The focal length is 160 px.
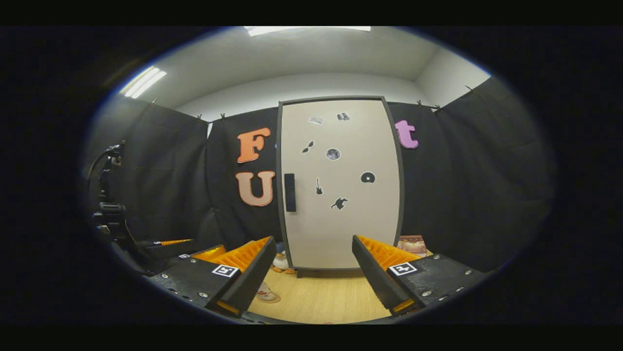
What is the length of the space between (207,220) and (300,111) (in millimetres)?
1310

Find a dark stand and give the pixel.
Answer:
[109, 205]

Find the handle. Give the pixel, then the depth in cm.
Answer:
[289,192], 53.8 cm

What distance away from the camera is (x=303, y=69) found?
168.5cm

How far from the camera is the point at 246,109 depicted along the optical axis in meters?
1.810

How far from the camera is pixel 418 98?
1475 millimetres

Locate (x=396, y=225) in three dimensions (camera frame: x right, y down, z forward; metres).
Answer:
(0.314, 0.193, 0.488)

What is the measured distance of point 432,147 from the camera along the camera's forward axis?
0.916 metres

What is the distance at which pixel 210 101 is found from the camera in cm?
179.5

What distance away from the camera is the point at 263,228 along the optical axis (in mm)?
1110

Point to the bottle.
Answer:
(267,293)

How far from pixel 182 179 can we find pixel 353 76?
2568mm

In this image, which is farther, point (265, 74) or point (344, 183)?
point (265, 74)

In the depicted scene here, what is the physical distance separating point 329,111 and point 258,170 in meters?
0.802

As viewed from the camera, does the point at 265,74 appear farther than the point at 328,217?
Yes

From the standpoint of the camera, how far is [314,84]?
69.56 inches

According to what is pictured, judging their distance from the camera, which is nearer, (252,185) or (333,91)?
(252,185)

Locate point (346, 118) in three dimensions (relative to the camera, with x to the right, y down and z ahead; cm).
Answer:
(12.7, -25.4, 52.1)

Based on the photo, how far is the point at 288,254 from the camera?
569mm

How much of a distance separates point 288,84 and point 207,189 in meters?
1.870
